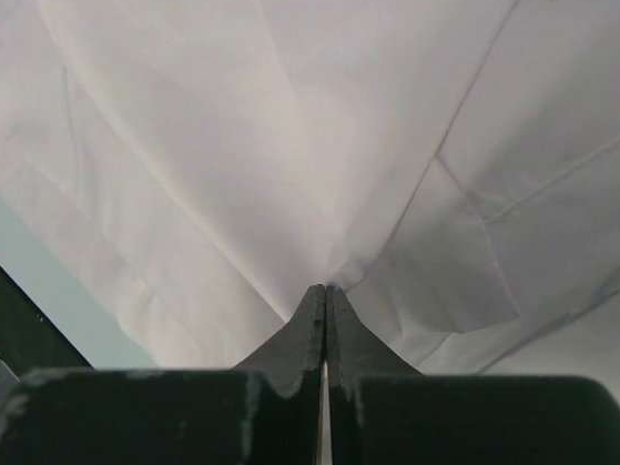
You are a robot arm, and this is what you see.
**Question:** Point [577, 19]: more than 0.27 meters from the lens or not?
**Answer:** no

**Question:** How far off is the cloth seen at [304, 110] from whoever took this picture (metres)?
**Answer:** 0.163 meters

